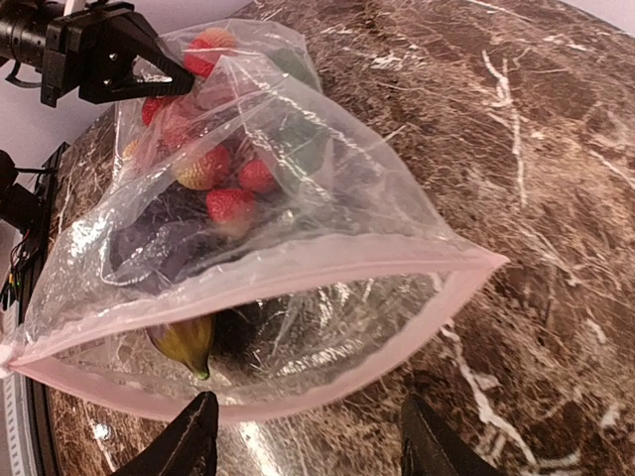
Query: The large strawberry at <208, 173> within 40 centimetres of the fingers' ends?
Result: yep
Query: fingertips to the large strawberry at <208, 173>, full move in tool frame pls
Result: 6.5 centimetres to the left; 3.5 centimetres up; 14.6 centimetres forward
